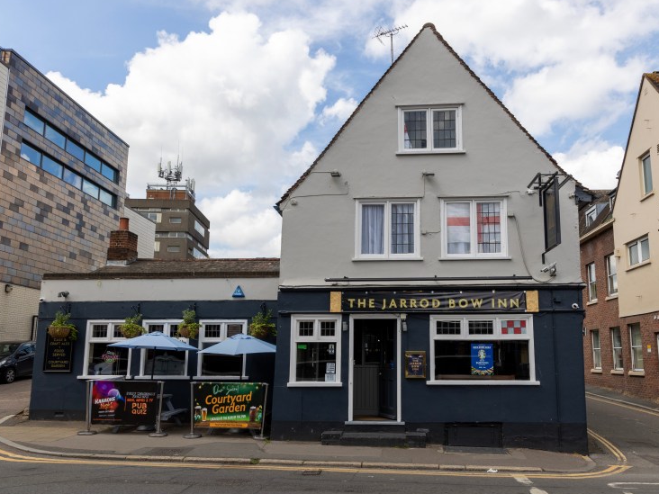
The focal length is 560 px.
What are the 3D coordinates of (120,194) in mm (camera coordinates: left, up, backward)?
(14669, 3650, -40525)

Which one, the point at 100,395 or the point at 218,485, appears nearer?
the point at 218,485

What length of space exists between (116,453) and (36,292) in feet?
77.3

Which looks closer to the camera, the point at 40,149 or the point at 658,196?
the point at 658,196

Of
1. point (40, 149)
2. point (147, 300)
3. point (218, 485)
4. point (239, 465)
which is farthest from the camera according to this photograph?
point (40, 149)

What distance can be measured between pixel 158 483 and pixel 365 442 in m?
4.71

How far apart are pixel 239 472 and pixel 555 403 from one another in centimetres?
681

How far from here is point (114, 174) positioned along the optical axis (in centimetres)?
4004

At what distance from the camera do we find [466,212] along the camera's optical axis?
1320cm

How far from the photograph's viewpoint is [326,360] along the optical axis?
42.3 ft

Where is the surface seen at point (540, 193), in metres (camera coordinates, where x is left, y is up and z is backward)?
(-4.84, 1.24, -12.52)

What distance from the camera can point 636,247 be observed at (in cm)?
2186

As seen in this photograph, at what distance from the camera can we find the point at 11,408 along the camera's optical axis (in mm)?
17337

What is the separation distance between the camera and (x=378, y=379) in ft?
43.3

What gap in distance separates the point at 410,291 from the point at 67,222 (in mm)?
27685

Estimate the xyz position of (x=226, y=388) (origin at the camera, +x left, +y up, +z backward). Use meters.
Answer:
(2.35, -3.25, -12.90)

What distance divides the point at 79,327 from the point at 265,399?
20.3 feet

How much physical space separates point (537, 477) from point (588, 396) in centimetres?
1521

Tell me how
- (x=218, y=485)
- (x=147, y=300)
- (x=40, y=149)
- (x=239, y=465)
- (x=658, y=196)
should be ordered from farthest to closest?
(x=40, y=149)
(x=658, y=196)
(x=147, y=300)
(x=239, y=465)
(x=218, y=485)

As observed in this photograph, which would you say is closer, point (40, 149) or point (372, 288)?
point (372, 288)

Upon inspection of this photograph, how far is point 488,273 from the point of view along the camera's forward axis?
12659 millimetres

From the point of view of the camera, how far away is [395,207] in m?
13.5

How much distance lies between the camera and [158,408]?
13126 mm
